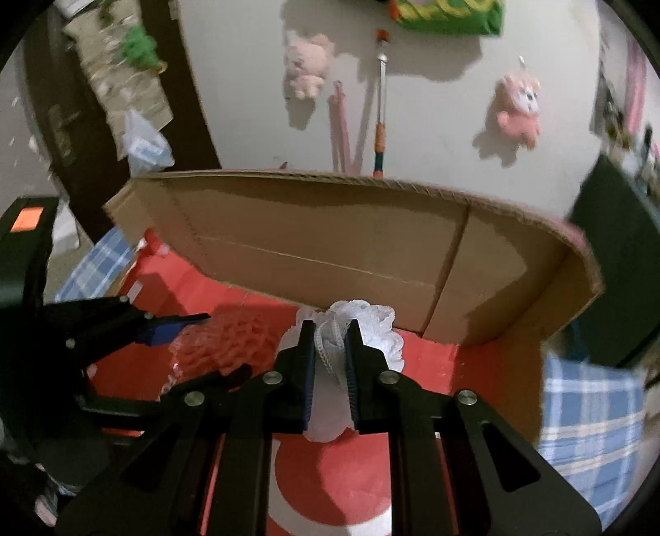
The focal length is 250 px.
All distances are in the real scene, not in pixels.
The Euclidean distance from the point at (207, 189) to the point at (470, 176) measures 101.3 centimetres.
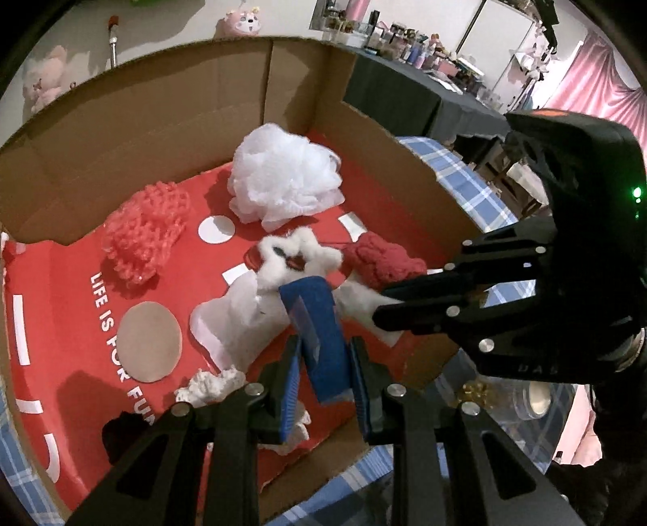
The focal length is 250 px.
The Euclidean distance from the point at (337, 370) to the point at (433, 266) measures 15.1 centimetres.
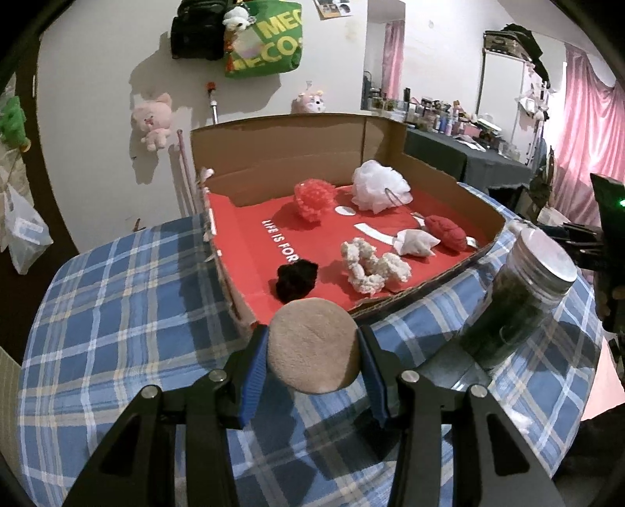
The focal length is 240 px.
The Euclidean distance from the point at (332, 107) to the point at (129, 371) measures 137.9 centimetres.
